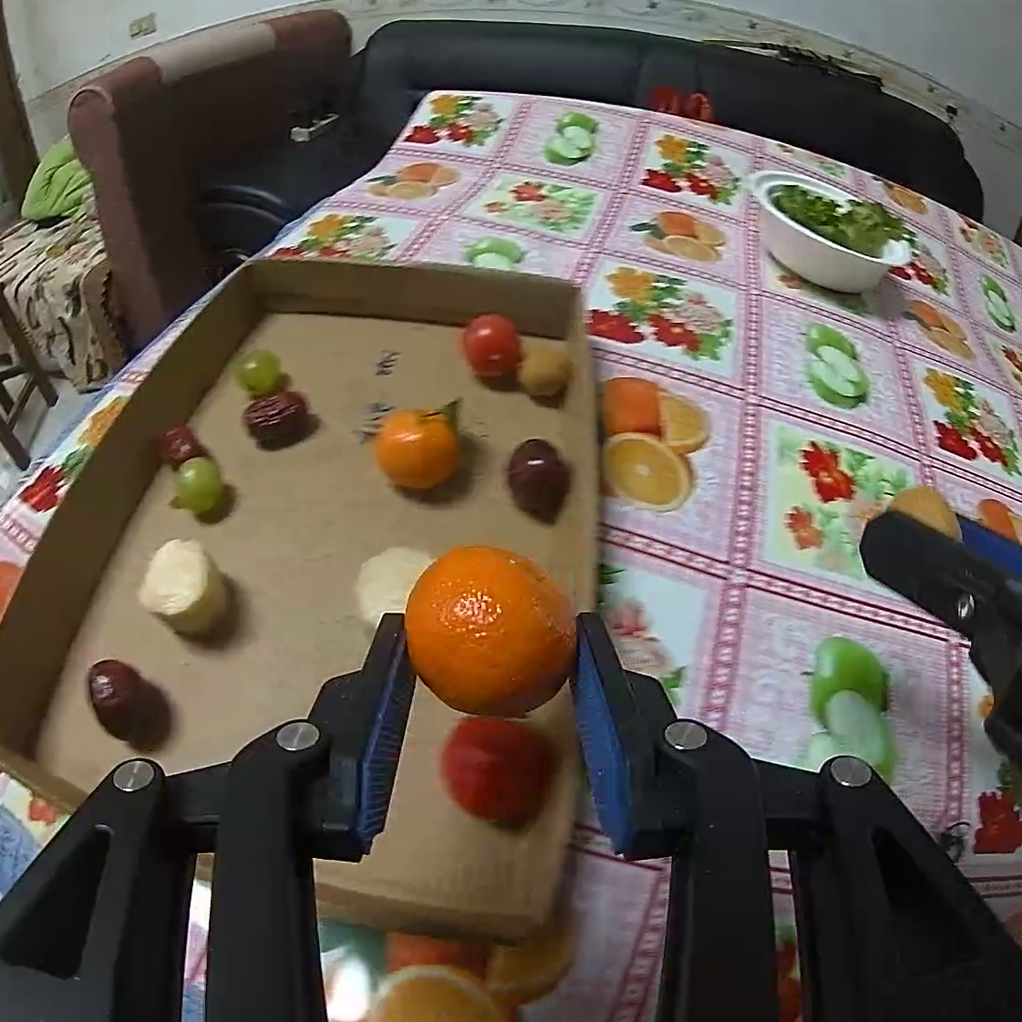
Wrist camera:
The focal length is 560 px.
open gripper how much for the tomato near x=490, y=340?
2.8 centimeters.
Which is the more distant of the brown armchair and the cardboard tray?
The brown armchair.
